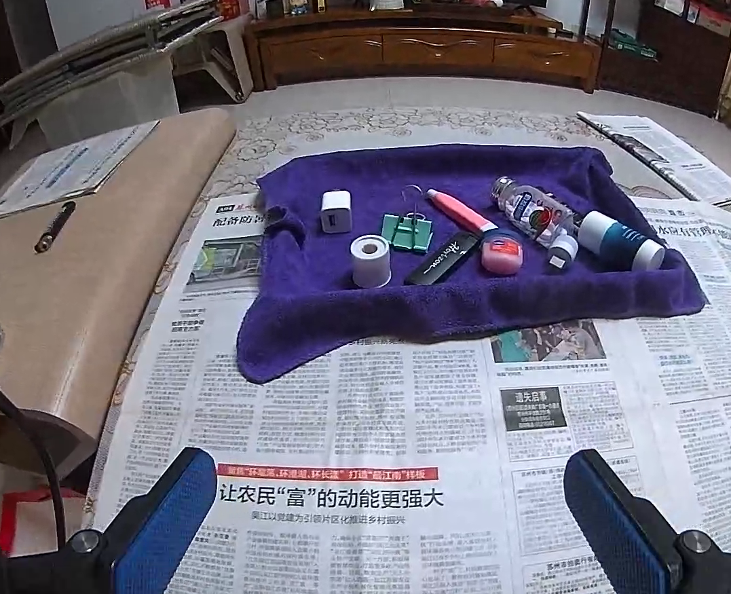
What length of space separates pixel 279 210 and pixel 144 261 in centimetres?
13.5

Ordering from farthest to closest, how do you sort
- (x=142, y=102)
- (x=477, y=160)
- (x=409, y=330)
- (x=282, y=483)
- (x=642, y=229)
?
1. (x=142, y=102)
2. (x=477, y=160)
3. (x=642, y=229)
4. (x=409, y=330)
5. (x=282, y=483)

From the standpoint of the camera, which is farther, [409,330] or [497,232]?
[497,232]

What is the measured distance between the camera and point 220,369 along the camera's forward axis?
28.3 centimetres

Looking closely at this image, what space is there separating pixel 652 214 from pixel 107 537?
0.524 meters

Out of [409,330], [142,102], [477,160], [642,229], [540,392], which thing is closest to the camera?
[540,392]

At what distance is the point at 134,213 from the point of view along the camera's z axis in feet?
1.208

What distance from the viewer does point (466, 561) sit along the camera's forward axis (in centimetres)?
18.5

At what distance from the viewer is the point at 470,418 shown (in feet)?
0.807

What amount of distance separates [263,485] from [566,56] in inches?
93.06

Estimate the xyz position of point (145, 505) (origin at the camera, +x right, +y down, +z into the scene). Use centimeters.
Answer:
(-5.0, 4.5, 7.5)

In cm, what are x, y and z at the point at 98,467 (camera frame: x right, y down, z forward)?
(-19.1, 11.4, 23.2)

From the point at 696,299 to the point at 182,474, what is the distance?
0.403 meters

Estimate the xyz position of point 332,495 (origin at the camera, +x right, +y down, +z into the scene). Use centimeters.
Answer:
(-2.0, 11.2, 21.7)

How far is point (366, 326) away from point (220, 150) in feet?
1.232

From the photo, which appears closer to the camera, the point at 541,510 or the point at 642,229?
the point at 541,510

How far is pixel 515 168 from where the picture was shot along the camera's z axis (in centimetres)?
42.2

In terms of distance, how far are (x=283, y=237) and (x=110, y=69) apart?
122.9 cm

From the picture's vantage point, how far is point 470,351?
27.9 centimetres

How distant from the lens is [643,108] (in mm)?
1806

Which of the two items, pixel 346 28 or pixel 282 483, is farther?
pixel 346 28

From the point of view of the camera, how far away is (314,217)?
389 mm

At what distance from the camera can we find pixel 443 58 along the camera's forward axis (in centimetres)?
185.3
